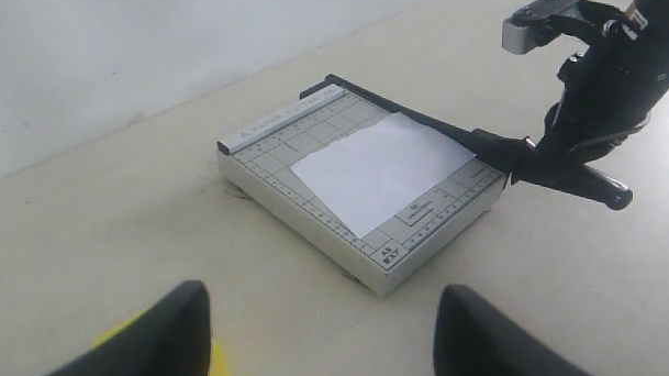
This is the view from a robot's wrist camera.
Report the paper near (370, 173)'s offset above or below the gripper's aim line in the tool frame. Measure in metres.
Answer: It's 0.085 m down.
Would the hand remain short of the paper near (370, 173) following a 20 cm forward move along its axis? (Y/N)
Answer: Y.
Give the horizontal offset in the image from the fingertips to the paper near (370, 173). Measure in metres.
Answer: Best guess: 0.049 m to the right.
